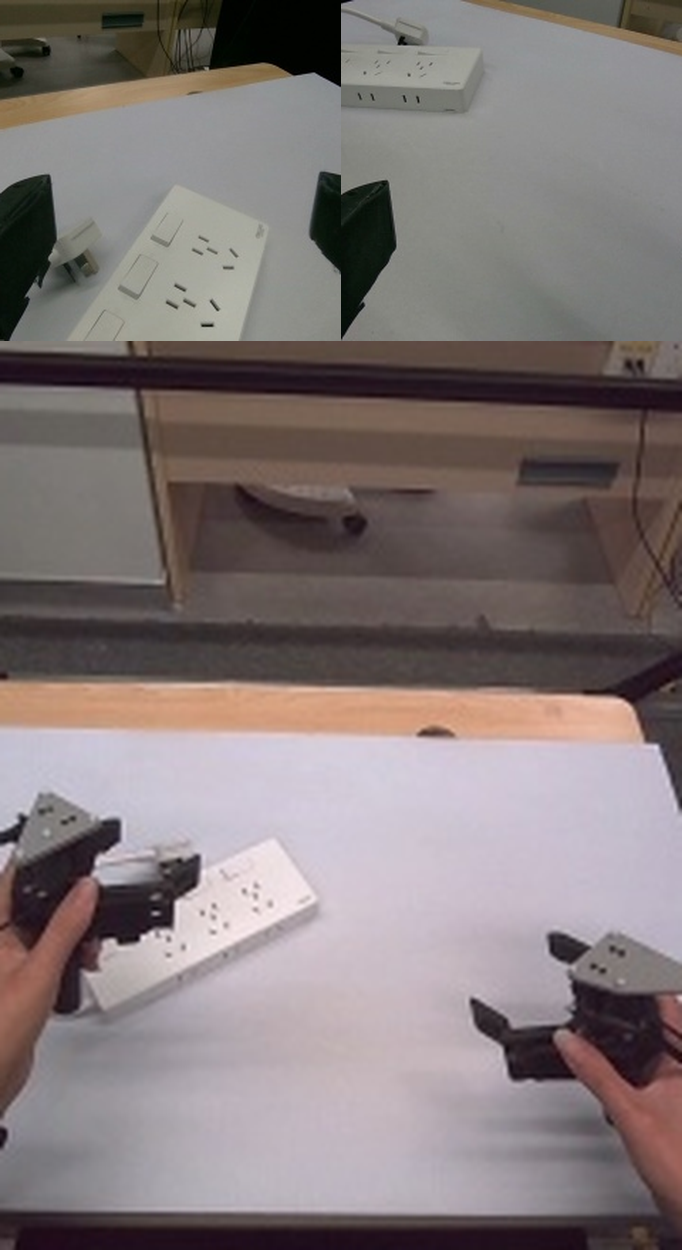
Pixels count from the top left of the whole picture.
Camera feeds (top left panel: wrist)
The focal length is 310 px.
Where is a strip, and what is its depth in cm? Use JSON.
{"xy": [182, 278], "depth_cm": 20.0}
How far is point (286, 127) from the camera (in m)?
0.410
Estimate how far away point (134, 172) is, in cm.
30.6
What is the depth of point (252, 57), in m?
1.316
